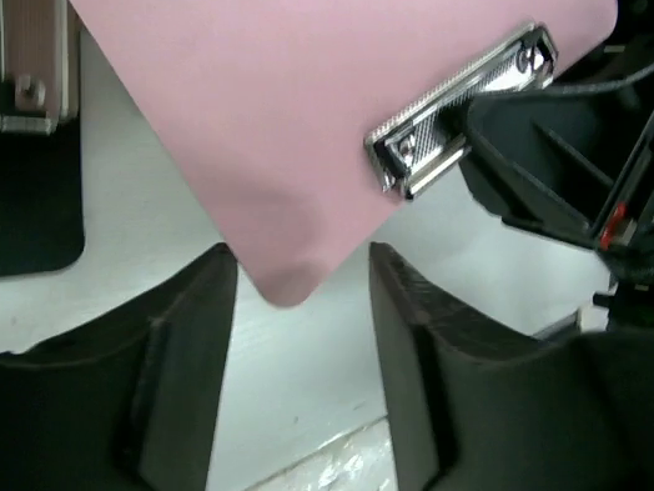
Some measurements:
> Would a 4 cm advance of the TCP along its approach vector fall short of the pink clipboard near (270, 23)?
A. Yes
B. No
B
